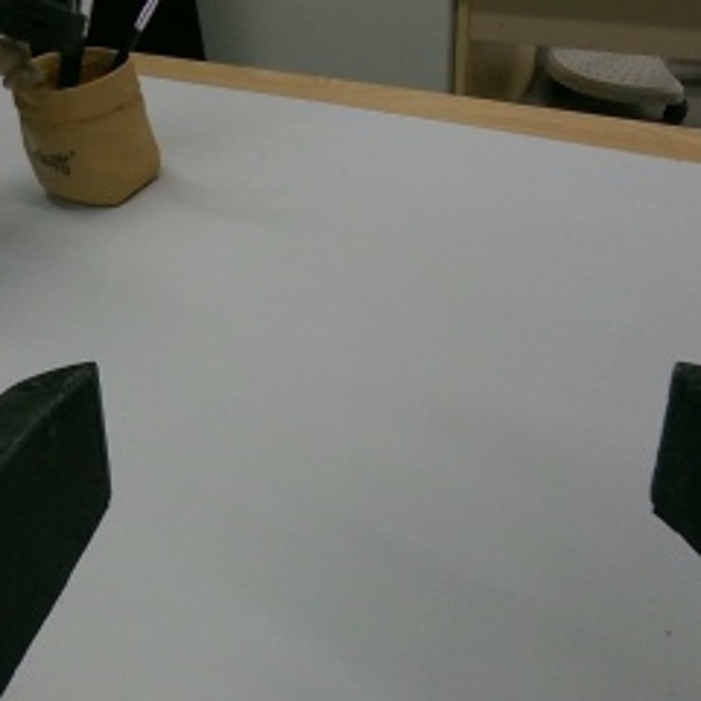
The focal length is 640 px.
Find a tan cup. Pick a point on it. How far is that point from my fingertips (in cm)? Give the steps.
Where the fingertips would meet: at (373, 386), depth ≈ 11.2 cm
Tan cup: at (89, 141), depth ≈ 37.8 cm
Ahead = object depth - fingertip depth = 37.8 - 11.2 = 26.6 cm
Right of the fingertips ≈ -14.9 cm
Down from the fingertips ≈ -13.1 cm
Distance = √(ahead² + right² + down²) = √(26.6² + (-14.9)² + (-13.1)²) = 33.2 cm
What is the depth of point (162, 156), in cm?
45.7
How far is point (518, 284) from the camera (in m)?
0.313
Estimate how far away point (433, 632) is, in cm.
19.4
